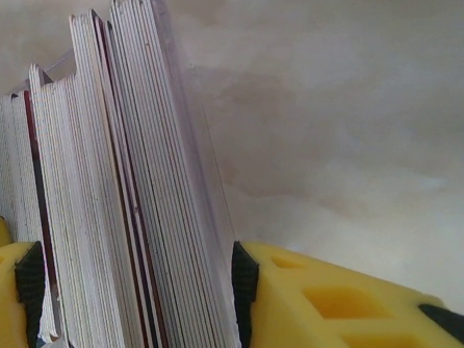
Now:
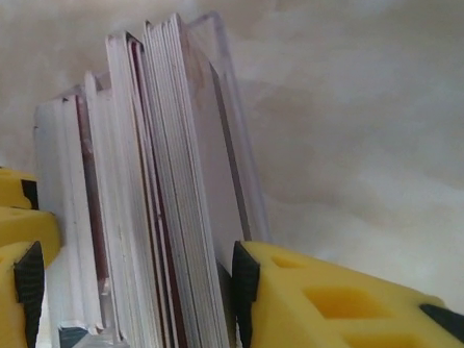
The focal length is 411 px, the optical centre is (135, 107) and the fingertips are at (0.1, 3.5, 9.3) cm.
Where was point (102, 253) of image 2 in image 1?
[51, 257]
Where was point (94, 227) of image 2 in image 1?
[44, 229]
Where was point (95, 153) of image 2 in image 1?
[41, 151]
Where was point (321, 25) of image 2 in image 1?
[286, 7]
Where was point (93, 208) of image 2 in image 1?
[42, 210]
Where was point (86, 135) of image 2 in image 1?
[35, 132]
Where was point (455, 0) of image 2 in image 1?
out of view
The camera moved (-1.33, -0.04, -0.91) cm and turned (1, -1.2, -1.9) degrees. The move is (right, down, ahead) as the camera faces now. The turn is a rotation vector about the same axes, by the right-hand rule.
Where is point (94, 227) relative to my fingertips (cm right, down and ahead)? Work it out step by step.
Match in image 1: (44, 229)
Lens distortion: small
Without the rotation = (44, 229) rotated by (-1, 1.2, 1.9) degrees = (48, 233)
Parallax in x = 48 - 94 = -46 px
Pixels from centre = 48 - 135 = -87 px
Depth = (focal length * move right - pixels from centre * move ahead) / parallax = (411 * (-1.33) - (-87) * (-0.91)) / (-46) = (-546.63 - 79.17) / (-46) = -625.8 / (-46) = 13.6 cm
Right of the camera = (x - centre x) * depth / focal length = (94 - 135) * 13.6 / 411 = -1.4 cm
Down from the camera = (y - centre y) * depth / focal length = (227 - 107) * 13.6 / 411 = 4.0 cm
From the fingertips = (right, down, depth) - fingertips = (-1.4, 4.0, 13.6) - (0.1, 3.5, 9.3) = (-1.5, 0.5, 4.3) cm
Between the fingers? no
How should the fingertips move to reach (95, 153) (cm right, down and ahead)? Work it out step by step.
Match in image 1: (41, 151)
Lens distortion: small
Without the rotation = (41, 151) rotated by (-1, 1.2, 1.9) degrees = (48, 155)
Parallax in x = 48 - 95 = -47 px
Pixels from centre = 48 - 135 = -87 px
Depth = (focal length * move right - pixels from centre * move ahead) / parallax = (411 * (-1.33) - (-87) * (-0.91)) / (-47) = (-546.63 - 79.17) / (-47) = -625.8 / (-47) = 13.3 cm
Right of the camera = (x - centre x) * depth / focal length = (95 - 135) * 13.3 / 411 = -1.3 cm
Down from the camera = (y - centre y) * depth / focal length = (153 - 107) * 13.3 / 411 = 1.5 cm
From the fingertips = (right, down, depth) - fingertips = (-1.3, 1.5, 13.3) - (0.1, 3.5, 9.3) = (-1.4, -2.0, 4.0) cm
Between the fingers? no
